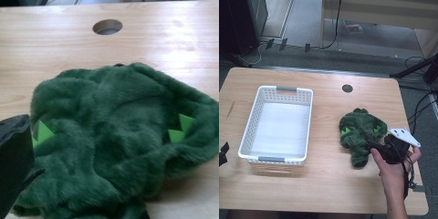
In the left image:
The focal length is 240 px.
* **closest between point column 111, row 55 and point column 47, row 99:** Point column 47, row 99.
* **viewer distance to the plush toy near column 120, row 127:** 20.7 centimetres.
* **measured distance point column 132, row 207 to the plush toy near column 120, row 127:** 6.7 centimetres.
* **range to point column 129, row 136:** 19.6 centimetres.
